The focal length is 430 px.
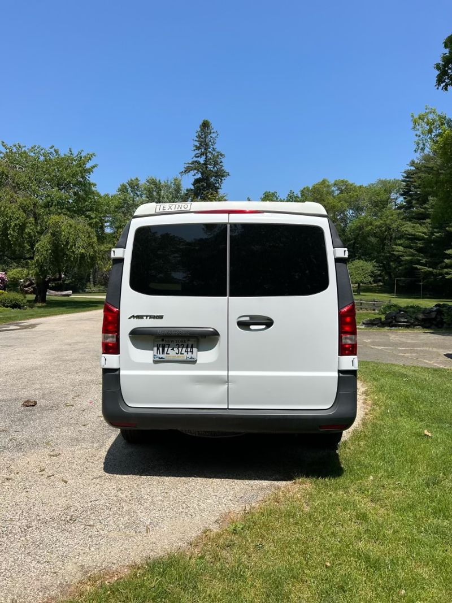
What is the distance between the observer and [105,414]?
3479mm

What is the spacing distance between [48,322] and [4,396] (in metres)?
11.3

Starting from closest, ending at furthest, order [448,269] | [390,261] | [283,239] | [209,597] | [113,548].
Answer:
[209,597] → [113,548] → [283,239] → [448,269] → [390,261]

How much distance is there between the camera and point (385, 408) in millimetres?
5555

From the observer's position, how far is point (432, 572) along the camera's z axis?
7.71ft

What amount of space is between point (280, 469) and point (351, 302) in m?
1.61

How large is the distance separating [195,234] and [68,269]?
945 inches

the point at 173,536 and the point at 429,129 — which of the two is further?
the point at 429,129

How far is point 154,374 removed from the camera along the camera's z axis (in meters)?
3.39

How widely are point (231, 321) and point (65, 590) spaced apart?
6.41 feet

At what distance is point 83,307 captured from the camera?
26281mm

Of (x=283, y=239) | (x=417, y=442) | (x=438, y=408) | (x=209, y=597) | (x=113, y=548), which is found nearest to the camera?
(x=209, y=597)

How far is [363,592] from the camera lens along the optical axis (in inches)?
87.0

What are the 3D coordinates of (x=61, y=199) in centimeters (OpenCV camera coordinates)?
(-1048, -653, 2748)

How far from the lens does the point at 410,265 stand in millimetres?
51125

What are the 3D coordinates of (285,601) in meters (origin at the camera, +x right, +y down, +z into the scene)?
(0.30, 1.50, 2.15)

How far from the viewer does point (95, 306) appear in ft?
91.3

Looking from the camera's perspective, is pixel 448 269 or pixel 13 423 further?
pixel 448 269

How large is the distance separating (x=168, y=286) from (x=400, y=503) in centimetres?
233

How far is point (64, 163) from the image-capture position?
28953 mm

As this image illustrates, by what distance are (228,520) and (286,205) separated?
2393 millimetres

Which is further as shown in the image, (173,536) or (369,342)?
(369,342)

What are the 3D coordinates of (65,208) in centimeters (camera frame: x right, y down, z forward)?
(-1042, -606, 2798)
